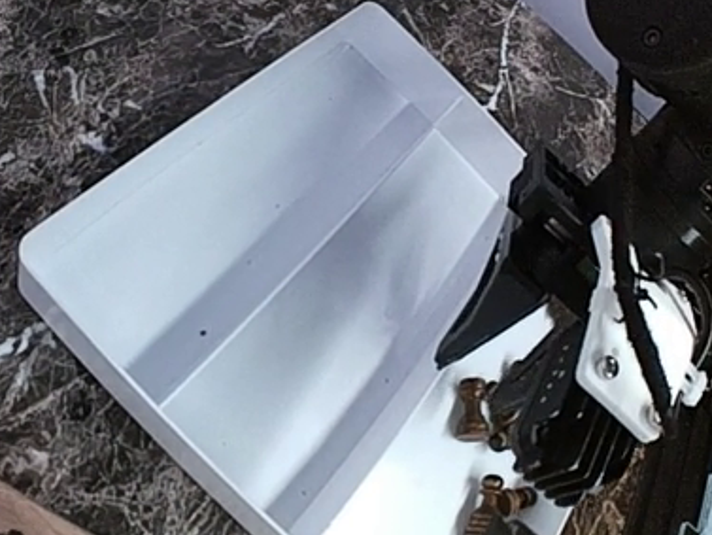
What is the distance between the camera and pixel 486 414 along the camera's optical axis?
328 millimetres

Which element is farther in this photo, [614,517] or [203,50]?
[614,517]

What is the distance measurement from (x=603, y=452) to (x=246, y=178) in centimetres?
21.4

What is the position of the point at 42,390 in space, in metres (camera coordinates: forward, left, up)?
(0.235, 0.124, -0.051)

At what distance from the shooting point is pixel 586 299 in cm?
23.1

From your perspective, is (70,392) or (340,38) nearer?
(70,392)

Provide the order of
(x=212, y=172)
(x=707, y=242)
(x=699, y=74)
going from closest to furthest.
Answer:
(x=699, y=74) → (x=707, y=242) → (x=212, y=172)

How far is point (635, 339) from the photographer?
0.181m

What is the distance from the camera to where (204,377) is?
0.885ft

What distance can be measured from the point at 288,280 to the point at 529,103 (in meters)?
0.269

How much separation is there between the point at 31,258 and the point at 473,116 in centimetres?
26.4

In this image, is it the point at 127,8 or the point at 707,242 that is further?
the point at 127,8

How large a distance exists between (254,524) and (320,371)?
0.261 ft

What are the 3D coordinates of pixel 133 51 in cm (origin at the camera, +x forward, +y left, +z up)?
(31.7, 11.7, 11.5)

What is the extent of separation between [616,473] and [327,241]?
0.191m

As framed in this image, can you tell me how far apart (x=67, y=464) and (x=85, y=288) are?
2.94 inches

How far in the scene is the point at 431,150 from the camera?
39.2cm

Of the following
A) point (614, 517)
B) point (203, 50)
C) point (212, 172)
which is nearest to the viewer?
point (212, 172)

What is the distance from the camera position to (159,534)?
238 millimetres

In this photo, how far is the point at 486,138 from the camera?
1.270 ft

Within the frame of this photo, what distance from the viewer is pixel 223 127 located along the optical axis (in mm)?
321

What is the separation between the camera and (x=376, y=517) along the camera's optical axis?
0.936ft

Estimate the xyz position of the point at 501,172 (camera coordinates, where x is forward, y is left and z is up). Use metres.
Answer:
(0.397, -0.092, 0.057)
